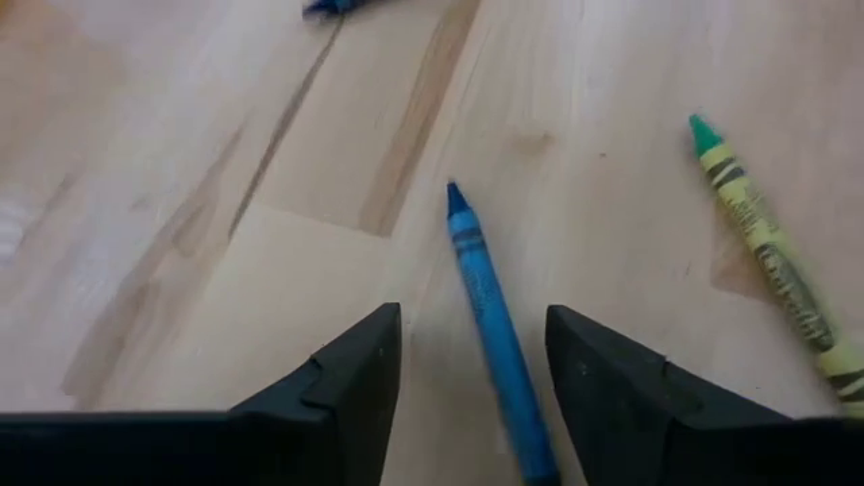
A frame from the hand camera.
If a detector's box slid from the yellow-green crayon at [839, 357] onto the blue crayon at [505, 362] by mistake, did it slide right or left? -> Left
Reading the scene left to right like a line of text, which comes first, the yellow-green crayon at [839, 357] or the blue crayon at [505, 362]? -> The blue crayon
